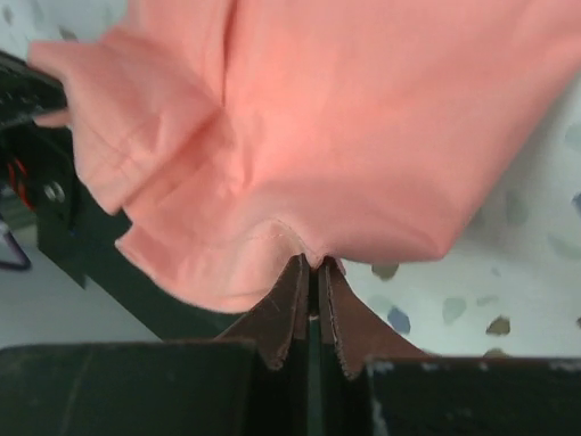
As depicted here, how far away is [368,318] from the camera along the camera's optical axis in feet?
0.300

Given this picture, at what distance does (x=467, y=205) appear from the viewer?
166 millimetres

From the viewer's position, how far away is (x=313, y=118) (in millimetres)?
209

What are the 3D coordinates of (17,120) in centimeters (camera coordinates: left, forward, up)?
(12.3, 20.8, 4.4)

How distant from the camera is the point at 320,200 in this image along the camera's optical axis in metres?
0.201

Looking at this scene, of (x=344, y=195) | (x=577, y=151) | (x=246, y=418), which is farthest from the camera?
(x=344, y=195)

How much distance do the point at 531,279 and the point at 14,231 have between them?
433 mm

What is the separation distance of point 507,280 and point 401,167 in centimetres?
6.8

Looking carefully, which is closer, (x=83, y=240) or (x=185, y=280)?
(x=185, y=280)

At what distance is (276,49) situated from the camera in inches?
8.27

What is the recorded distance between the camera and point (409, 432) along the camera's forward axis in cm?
3.0

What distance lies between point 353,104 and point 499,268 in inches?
3.79

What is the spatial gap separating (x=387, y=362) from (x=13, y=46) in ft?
1.327

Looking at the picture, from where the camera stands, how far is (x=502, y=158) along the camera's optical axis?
0.160m

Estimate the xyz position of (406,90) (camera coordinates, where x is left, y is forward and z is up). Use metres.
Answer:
(-0.048, 0.182, 0.053)

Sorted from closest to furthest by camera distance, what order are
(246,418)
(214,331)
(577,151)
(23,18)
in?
1. (246,418)
2. (577,151)
3. (214,331)
4. (23,18)

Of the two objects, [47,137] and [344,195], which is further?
[47,137]

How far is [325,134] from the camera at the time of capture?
207 millimetres

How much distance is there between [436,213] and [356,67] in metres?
0.073

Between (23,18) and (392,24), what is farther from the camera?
(23,18)

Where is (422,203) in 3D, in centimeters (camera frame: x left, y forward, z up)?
(-5.3, 17.6, 0.6)

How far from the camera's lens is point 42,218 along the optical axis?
382 millimetres

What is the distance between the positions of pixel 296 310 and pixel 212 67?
6.62 inches
